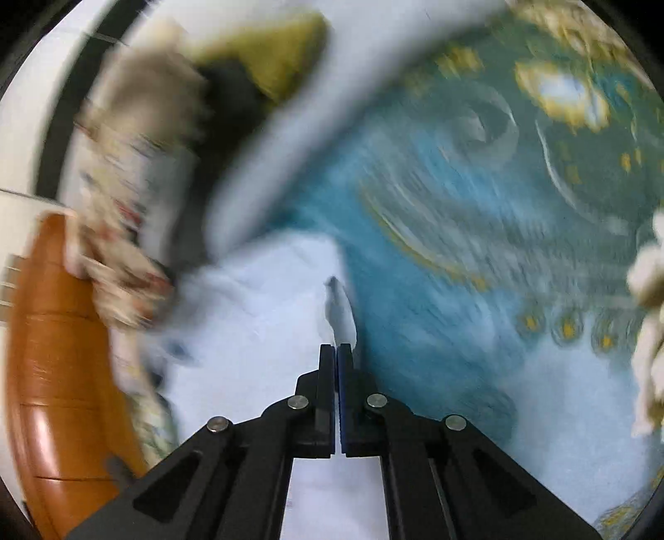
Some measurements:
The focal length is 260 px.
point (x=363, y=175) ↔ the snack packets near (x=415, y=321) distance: Not in frame.
blanket in view: YES.
